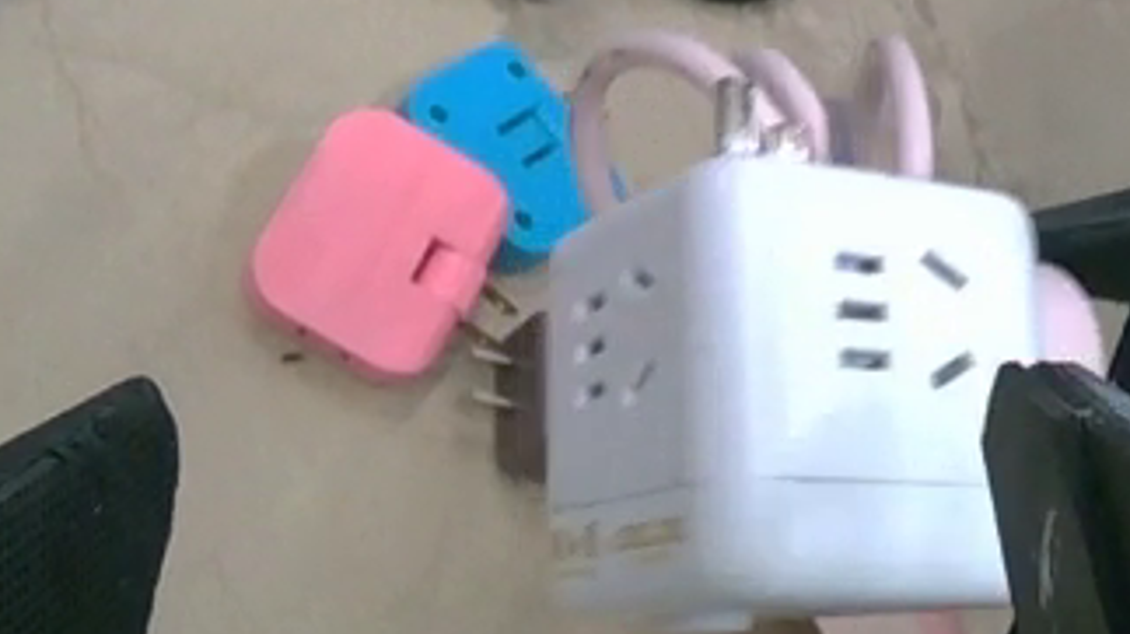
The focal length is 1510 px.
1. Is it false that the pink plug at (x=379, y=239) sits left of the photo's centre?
no
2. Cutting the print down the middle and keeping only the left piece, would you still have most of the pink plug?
yes
